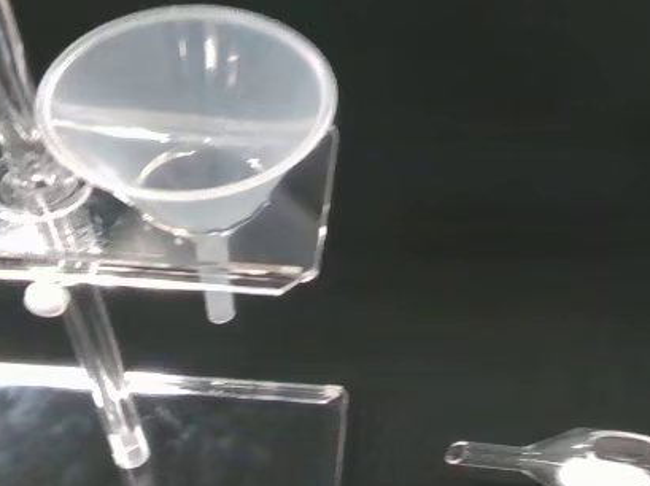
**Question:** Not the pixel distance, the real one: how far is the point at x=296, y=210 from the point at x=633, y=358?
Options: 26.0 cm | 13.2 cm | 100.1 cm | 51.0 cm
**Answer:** 26.0 cm

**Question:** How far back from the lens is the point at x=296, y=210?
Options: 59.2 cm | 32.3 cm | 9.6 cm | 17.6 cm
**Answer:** 32.3 cm

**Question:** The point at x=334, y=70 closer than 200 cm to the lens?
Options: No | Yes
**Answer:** Yes

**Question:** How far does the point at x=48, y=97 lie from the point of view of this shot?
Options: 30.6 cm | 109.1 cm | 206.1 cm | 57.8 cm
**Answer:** 30.6 cm

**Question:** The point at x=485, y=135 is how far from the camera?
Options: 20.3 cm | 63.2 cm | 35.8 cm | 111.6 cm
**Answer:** 63.2 cm

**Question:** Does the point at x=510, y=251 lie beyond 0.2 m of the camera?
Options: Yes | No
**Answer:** Yes

